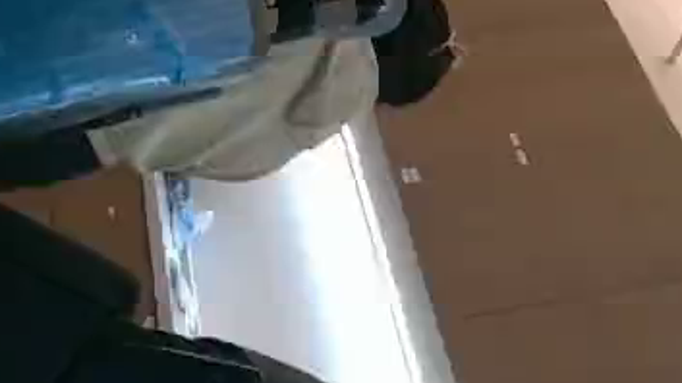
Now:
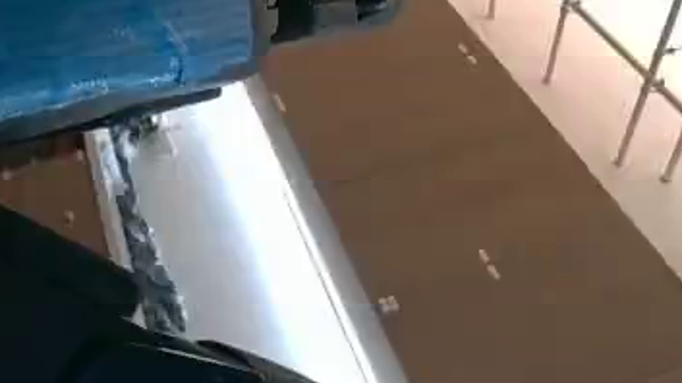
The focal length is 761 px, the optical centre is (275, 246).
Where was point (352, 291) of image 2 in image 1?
[374, 158]
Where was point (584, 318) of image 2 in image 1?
[604, 217]
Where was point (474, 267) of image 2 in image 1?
[503, 152]
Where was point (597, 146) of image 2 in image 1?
[653, 39]
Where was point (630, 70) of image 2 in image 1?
out of view
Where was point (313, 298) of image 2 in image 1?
[334, 160]
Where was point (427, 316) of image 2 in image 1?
[447, 193]
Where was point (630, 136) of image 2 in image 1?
out of view
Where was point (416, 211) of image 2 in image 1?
[452, 84]
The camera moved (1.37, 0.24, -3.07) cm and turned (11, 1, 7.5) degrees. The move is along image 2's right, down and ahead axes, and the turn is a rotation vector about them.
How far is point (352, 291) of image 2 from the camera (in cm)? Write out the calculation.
Same point in image 1: (374, 158)
Lens distortion: small
Corrected for the turn = (374, 158) rotated by (-11, -1, -7.5) degrees = (357, 293)
Shift in x = 357 − 352 = 5 px, too small to triangulate
Depth by eye ≈ 227.6 cm
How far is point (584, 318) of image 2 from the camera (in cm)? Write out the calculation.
Same point in image 1: (604, 217)
Lens distortion: small
Corrected for the turn = (604, 217) rotated by (-11, -1, -7.5) degrees = (593, 321)
Shift in x = 593 − 584 = 9 px, too small to triangulate
Depth by eye ≈ 207.5 cm
